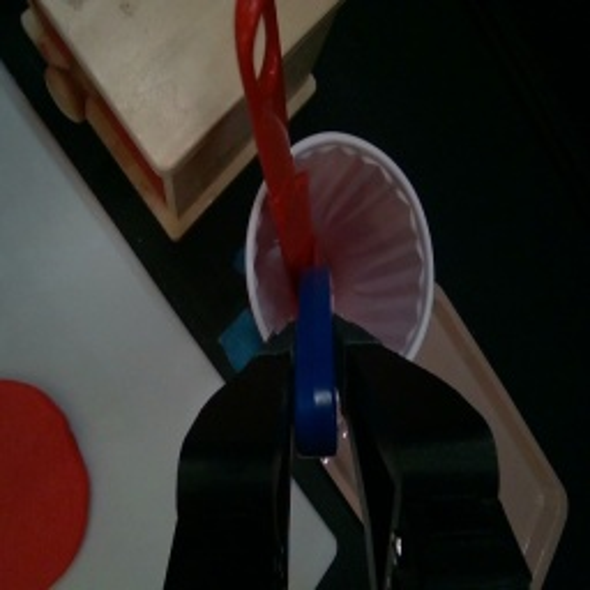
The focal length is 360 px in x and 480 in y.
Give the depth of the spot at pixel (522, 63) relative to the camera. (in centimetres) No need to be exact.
35
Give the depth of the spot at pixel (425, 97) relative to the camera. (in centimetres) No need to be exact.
32
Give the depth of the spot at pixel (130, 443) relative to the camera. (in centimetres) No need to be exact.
23
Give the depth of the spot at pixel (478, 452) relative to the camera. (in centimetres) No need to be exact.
7
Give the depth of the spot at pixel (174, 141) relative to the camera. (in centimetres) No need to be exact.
14
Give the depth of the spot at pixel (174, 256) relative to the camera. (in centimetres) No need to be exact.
25
